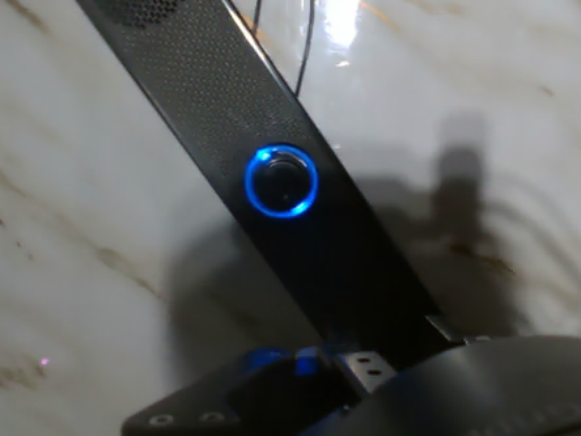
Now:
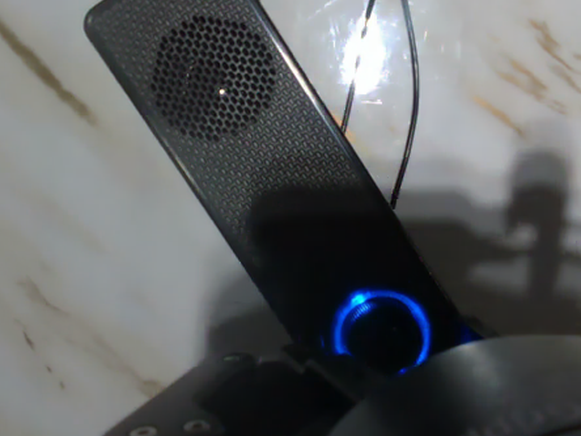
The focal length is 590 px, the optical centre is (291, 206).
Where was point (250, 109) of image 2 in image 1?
[169, 2]
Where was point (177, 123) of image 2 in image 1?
[111, 15]
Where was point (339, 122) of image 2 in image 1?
[250, 23]
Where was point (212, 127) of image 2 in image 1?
[139, 17]
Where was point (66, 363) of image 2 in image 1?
[34, 238]
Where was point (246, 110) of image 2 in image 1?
[166, 3]
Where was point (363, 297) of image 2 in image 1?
[266, 150]
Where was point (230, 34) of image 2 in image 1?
out of view
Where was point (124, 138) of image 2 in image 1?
[72, 43]
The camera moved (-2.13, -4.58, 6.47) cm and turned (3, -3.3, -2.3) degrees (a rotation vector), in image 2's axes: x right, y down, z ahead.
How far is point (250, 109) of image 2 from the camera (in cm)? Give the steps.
Same point in image 1: (169, 2)
Lens distortion: small
Without the rotation = (169, 2) rotated by (-3, 3.3, 2.3) degrees = (213, 34)
Shift in y = 34 - 109 = -75 px
Pixels from centre = 34 - 206 = -172 px
Depth = (focal length * move down - pixels from centre * move ahead) / shift = (590 * (-4.58) - (-172) * 6.47) / (-75) = (-2702.2 - (-1112.84)) / (-75) = -1589.36 / (-75) = 21.2 cm
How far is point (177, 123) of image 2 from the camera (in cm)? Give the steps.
Same point in image 1: (111, 15)
Lens distortion: small
Without the rotation = (111, 15) rotated by (-3, 3.3, 2.3) degrees = (157, 45)
Shift in y = 45 - 123 = -78 px
Pixels from centre = 45 - 206 = -161 px
Depth = (focal length * move down - pixels from centre * move ahead) / shift = (590 * (-4.58) - (-161) * 6.47) / (-78) = (-2702.2 - (-1041.67)) / (-78) = -1660.53 / (-78) = 21.3 cm
